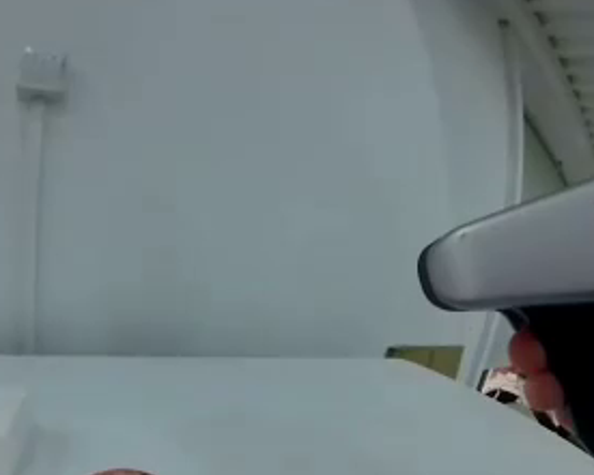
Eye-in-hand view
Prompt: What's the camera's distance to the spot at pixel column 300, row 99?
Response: 82.8 cm

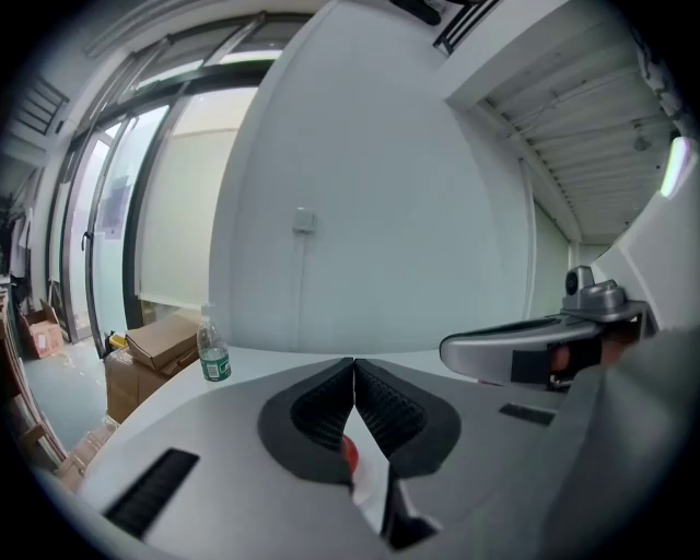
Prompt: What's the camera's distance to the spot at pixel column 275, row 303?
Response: 61.7 cm

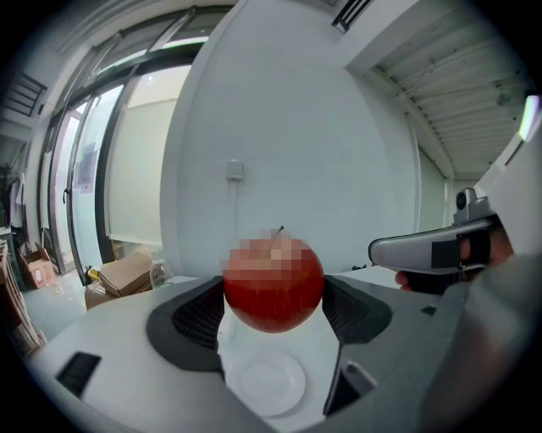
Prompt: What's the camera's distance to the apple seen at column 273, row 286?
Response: 6.2 cm

